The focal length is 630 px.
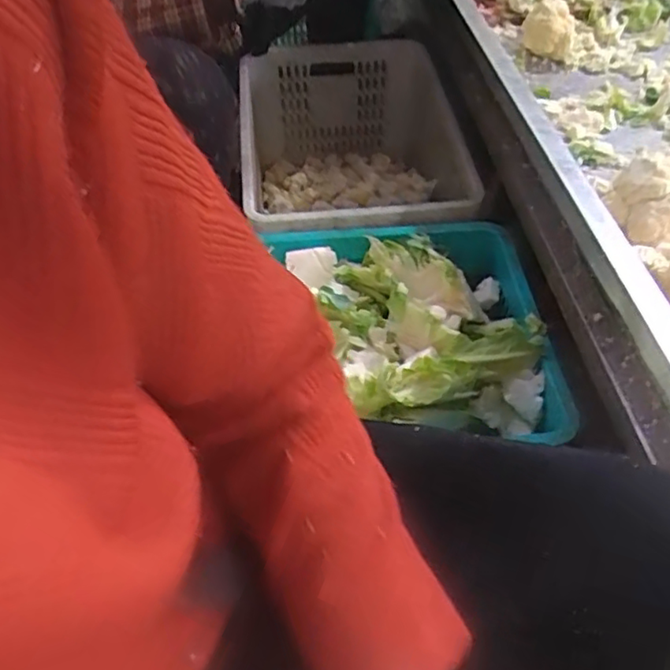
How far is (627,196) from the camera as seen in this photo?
2.054ft

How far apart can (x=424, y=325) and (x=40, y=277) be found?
1.902 feet

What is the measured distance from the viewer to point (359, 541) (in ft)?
1.122

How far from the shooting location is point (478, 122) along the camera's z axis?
2.993 ft

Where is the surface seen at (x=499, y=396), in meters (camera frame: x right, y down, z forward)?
(0.188, 0.070, 0.723)

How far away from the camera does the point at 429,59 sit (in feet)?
3.759

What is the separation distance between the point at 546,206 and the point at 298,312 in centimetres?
43.0

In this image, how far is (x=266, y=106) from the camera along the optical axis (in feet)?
4.178

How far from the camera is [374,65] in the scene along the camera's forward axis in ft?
3.973

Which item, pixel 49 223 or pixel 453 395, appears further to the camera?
pixel 453 395

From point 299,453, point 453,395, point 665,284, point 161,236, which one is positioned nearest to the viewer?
point 161,236

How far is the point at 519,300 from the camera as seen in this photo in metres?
0.786

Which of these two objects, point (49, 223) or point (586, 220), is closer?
point (49, 223)

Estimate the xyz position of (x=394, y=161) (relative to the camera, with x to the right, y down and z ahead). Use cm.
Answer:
(12.3, -35.7, 130.6)

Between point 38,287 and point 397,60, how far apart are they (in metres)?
1.153

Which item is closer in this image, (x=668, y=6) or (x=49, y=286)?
(x=49, y=286)

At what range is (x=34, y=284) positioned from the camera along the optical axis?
0.564ft

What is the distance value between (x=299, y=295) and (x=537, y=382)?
0.437 m

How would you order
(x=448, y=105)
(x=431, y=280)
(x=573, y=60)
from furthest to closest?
1. (x=448, y=105)
2. (x=573, y=60)
3. (x=431, y=280)

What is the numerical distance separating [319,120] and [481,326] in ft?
2.368

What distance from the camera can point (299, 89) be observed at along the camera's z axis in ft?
4.105

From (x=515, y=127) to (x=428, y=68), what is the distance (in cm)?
48.3

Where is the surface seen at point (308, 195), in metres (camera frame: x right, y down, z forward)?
(-0.050, -0.263, 1.189)
